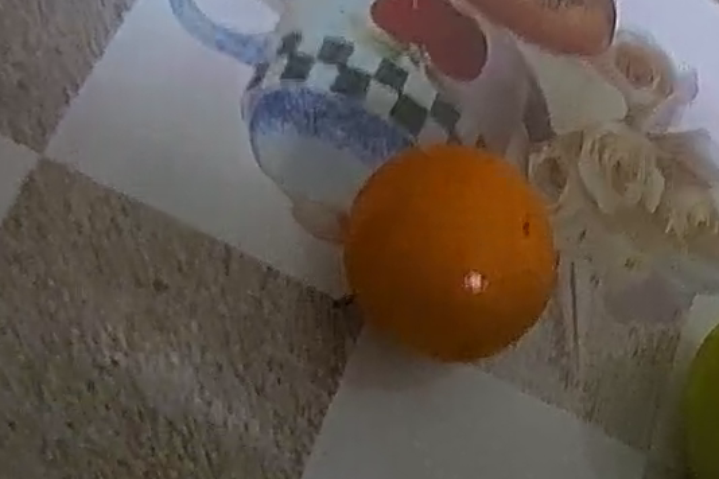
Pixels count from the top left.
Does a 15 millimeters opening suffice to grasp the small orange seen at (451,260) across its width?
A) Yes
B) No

B

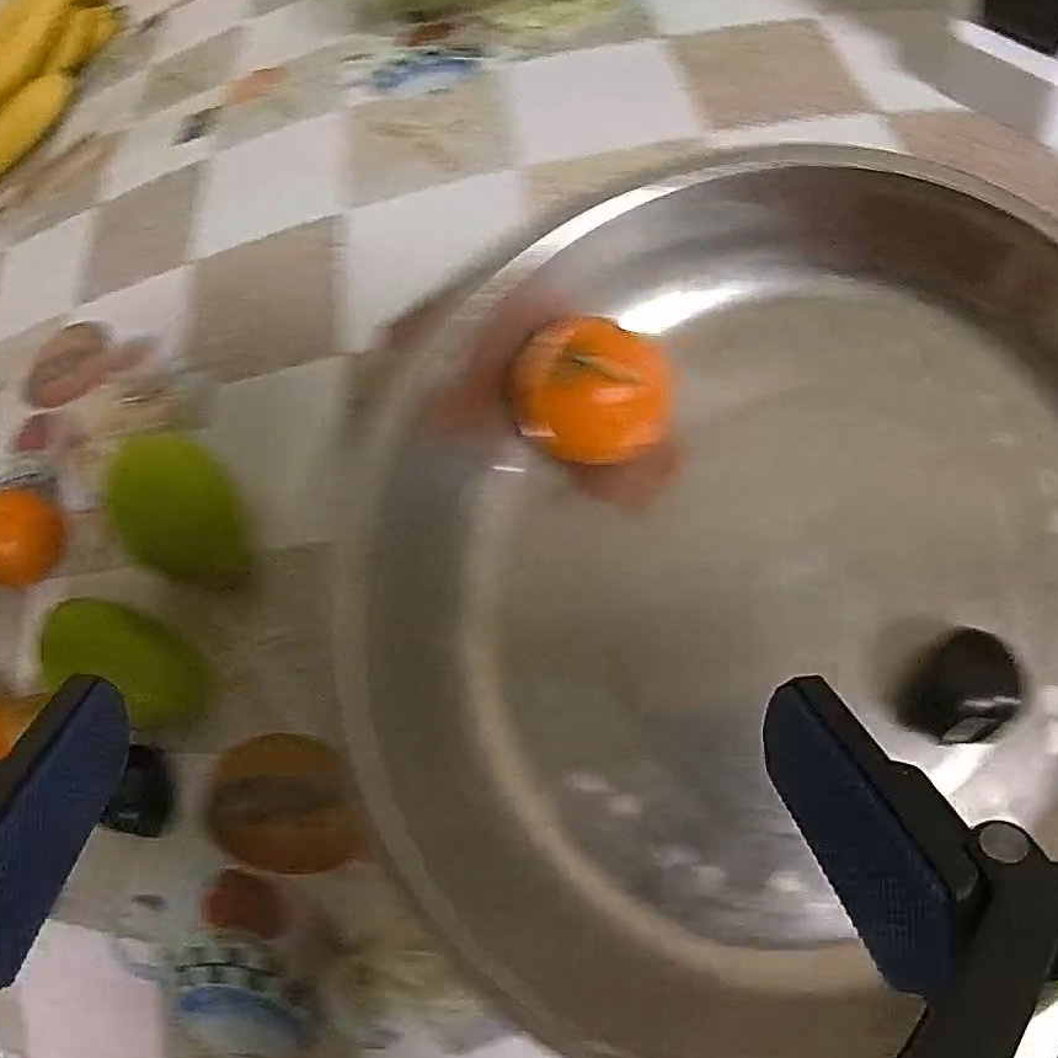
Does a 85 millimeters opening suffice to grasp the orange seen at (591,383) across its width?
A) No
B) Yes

B

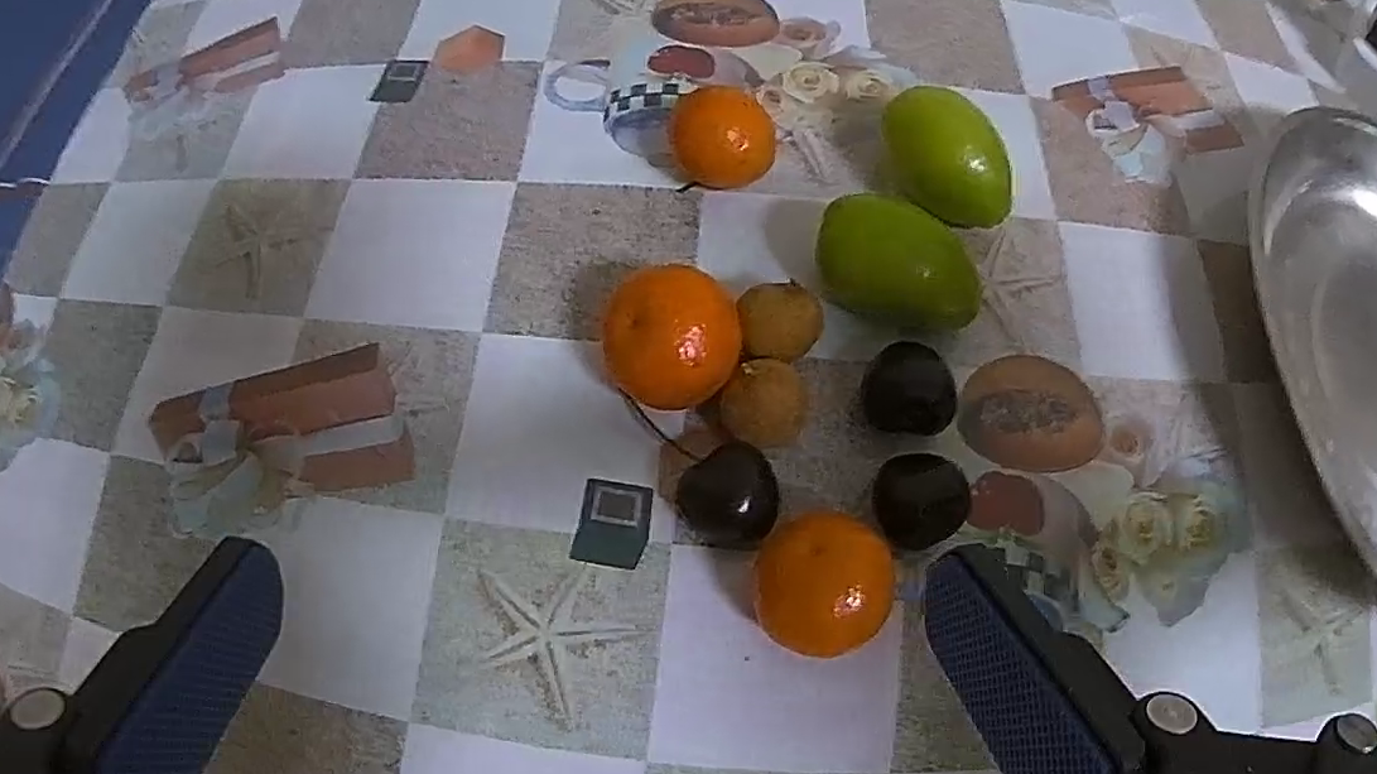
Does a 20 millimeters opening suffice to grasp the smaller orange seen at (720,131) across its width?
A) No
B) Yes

A

